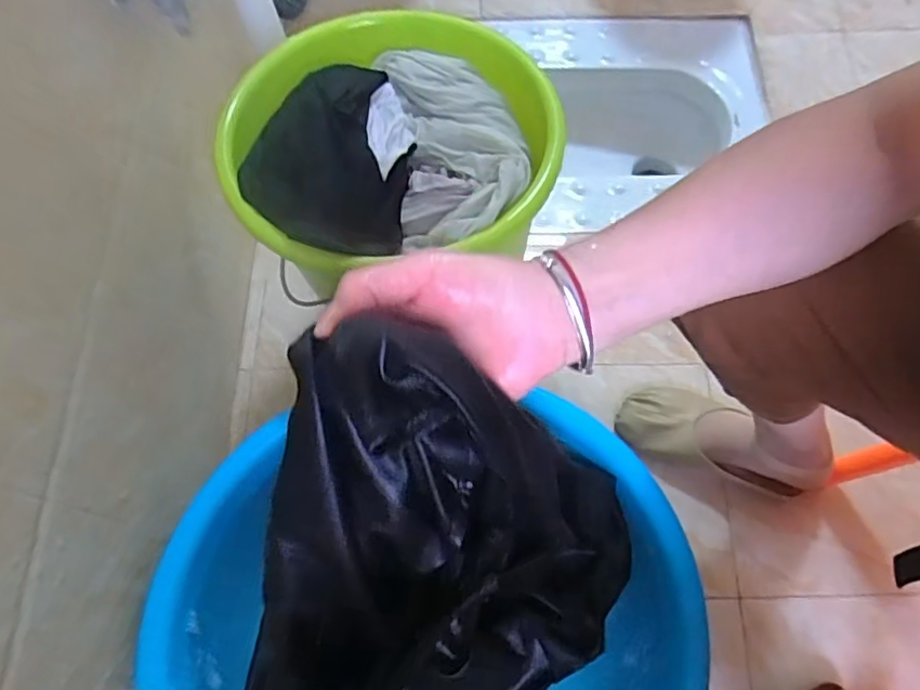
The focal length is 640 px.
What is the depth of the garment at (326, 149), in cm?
57.5
